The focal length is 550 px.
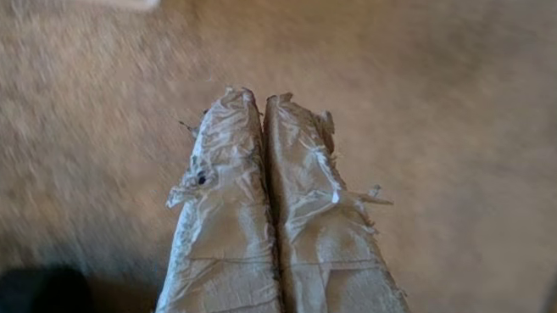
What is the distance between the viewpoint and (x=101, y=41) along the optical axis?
435mm

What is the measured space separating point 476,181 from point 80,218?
351mm

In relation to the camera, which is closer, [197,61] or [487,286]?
[197,61]

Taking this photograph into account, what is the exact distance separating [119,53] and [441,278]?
0.339 metres

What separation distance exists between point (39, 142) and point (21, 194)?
0.063 meters

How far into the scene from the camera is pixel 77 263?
528mm

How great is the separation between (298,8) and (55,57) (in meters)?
0.207

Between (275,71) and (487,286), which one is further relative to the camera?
(487,286)

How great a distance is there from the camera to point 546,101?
43.1 cm

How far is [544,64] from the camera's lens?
0.420 metres

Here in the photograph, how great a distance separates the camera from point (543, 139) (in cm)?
44.3

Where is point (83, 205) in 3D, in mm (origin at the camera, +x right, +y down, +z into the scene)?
(-185, 47, 500)

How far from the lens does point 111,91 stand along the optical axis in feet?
1.483

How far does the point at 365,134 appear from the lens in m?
0.452

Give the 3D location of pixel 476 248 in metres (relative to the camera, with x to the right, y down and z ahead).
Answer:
(0.165, 0.078, 0.485)

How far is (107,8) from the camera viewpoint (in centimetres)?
42.4

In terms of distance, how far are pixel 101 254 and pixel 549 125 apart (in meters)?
0.404

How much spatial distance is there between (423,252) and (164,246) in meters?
0.232

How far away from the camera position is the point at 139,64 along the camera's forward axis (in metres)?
0.441

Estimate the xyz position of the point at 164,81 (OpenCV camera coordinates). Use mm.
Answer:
(-96, -62, 445)

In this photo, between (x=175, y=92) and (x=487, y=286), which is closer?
(x=175, y=92)
